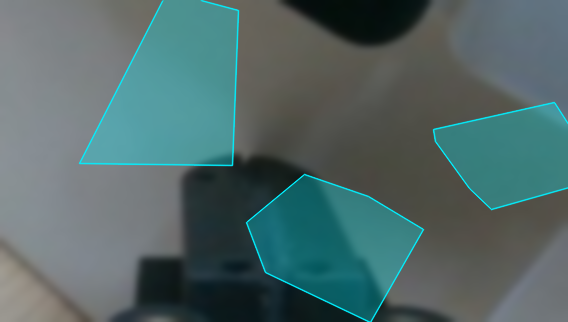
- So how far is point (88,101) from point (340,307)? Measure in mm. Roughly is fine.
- 67 millimeters.
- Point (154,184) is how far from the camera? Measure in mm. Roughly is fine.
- 126 millimeters.
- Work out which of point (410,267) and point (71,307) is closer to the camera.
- Point (410,267).
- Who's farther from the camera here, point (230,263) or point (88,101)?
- Point (88,101).
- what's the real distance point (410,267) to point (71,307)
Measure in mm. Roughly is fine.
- 107 millimeters.
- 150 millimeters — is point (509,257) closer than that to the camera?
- Yes.
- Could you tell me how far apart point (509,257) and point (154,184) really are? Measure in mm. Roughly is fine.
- 63 millimeters.
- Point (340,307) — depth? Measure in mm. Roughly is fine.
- 79 millimeters.
